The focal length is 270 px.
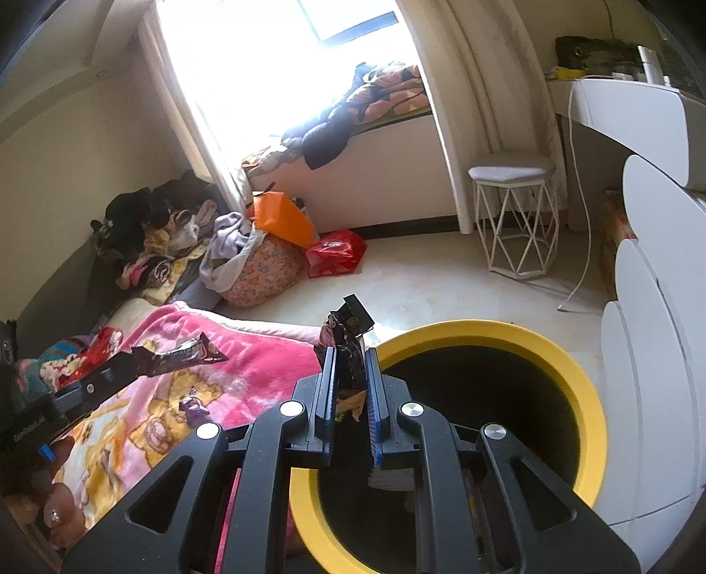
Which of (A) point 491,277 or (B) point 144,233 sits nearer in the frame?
(A) point 491,277

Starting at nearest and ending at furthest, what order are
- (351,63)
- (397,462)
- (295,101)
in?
(397,462) < (351,63) < (295,101)

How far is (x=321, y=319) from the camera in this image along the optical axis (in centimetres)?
125.5

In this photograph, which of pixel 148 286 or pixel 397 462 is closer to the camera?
pixel 397 462

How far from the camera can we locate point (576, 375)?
6.28 inches

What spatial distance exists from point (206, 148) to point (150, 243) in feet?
2.41

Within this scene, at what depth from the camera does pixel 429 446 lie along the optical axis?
6.2 centimetres

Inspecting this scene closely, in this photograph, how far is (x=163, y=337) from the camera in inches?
23.60

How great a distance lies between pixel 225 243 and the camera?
141.0 centimetres

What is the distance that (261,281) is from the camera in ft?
4.92

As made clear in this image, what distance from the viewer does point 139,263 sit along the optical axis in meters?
1.36

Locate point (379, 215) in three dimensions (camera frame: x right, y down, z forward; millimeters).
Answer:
(164, -432, 1535)

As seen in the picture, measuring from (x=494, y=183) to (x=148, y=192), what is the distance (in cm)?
192.8

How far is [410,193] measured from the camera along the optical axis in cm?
136.0

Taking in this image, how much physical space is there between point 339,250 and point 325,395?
4.708ft

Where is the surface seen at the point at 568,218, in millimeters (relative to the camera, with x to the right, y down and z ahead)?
(1042, -340, 950)

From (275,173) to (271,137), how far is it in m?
0.48

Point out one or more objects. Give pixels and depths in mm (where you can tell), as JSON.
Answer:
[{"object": "pink blanket", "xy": [265, 353], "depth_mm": 382}, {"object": "white dresser", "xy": [653, 353]}, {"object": "white wire stool", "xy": [512, 221]}, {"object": "orange bag", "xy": [283, 221], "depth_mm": 1479}, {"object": "red bag", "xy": [336, 256], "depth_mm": 1498}, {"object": "wrapper", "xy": [181, 353], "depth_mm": 157}]
